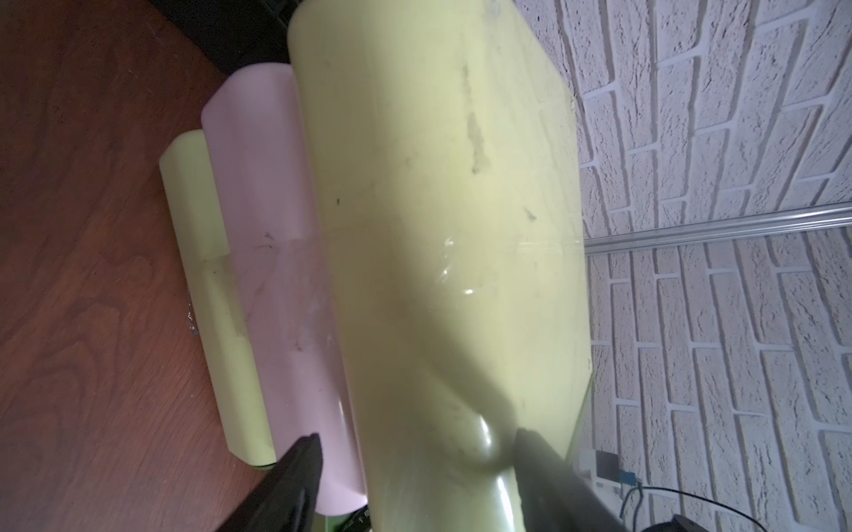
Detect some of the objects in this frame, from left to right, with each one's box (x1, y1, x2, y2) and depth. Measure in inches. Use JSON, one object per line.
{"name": "yellow plastic container", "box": [160, 130, 276, 466], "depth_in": 6.5}
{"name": "pink plastic container", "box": [201, 63, 367, 515], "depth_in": 4.6}
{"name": "yellow plastic container", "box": [288, 0, 592, 532], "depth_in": 3.0}

